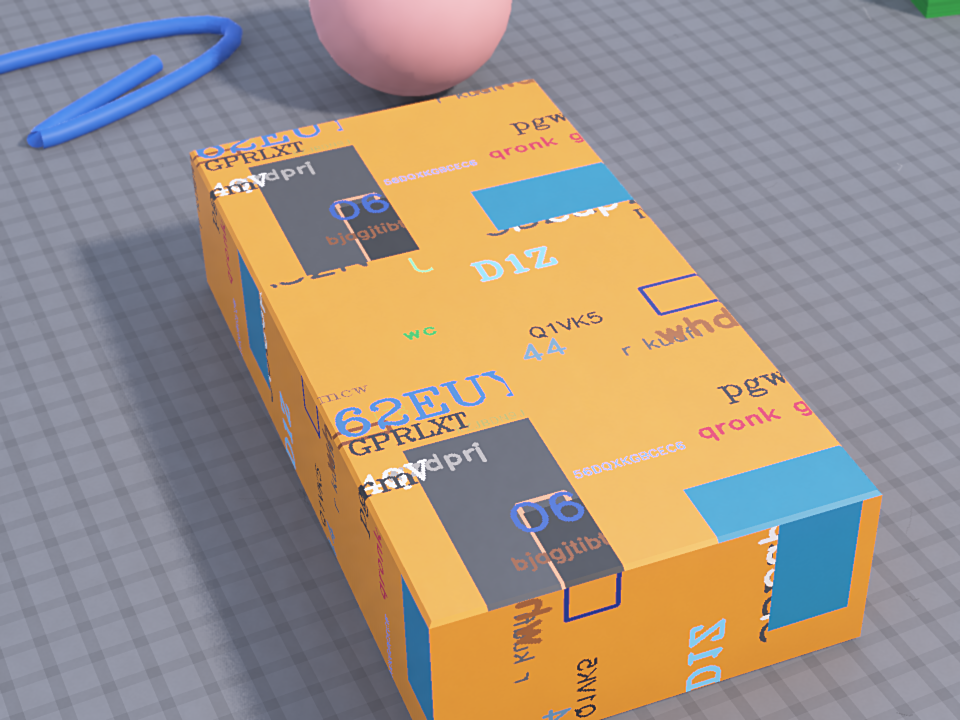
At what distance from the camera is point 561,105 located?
51.6 cm

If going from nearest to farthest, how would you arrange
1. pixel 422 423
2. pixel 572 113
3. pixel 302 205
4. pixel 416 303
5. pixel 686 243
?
pixel 422 423
pixel 416 303
pixel 302 205
pixel 686 243
pixel 572 113

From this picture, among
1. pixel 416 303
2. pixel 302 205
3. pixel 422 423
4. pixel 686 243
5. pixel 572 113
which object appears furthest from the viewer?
pixel 572 113

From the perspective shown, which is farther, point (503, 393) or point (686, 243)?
point (686, 243)

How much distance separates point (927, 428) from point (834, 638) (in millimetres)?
72

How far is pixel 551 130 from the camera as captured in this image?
431mm

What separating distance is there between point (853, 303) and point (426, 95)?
14.7 cm

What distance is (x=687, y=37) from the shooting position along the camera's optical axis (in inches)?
21.48

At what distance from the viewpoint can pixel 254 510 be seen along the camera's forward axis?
1.265 ft

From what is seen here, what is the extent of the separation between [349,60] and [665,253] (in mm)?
145

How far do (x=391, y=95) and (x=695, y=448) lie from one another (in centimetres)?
21.4

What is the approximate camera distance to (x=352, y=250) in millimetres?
393

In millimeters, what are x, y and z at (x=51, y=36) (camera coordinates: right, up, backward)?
(-130, 98, -554)

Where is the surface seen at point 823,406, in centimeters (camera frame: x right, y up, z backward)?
(7.7, -1.0, -40.9)

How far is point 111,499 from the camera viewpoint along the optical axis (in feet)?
1.277

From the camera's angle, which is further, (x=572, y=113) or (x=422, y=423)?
(x=572, y=113)

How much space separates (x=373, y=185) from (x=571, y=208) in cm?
4.6

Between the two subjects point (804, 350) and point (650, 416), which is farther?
point (804, 350)

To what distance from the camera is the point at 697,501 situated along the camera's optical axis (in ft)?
1.077

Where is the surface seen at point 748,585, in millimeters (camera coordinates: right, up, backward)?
(49, -41, -331)

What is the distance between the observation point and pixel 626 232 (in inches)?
15.60

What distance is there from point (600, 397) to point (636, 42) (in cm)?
21.8

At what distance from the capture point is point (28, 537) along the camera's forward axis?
0.380 metres
